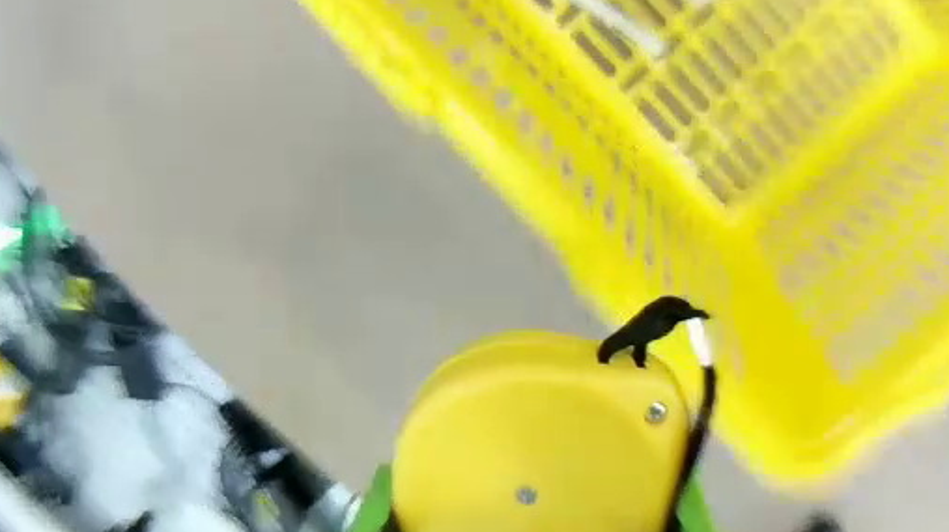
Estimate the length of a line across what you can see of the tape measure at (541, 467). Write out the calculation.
True span ≈ 4.9 cm
Opposite edges: (400, 432), (670, 500)
Span in pixels = √((670 − 400)² + (500 − 432)²) = 278 px
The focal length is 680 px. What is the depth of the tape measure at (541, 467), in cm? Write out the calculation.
Depth = focal length × true span / span in pixels = 680 × 4.9 / 278 = 12.0 cm
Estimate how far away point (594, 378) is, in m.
0.11
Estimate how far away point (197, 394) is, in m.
0.67
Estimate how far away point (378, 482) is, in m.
0.13
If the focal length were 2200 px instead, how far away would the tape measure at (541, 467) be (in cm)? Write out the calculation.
Depth = focal length × true span / span in pixels = 2200 × 4.9 / 278 = 38.8 cm
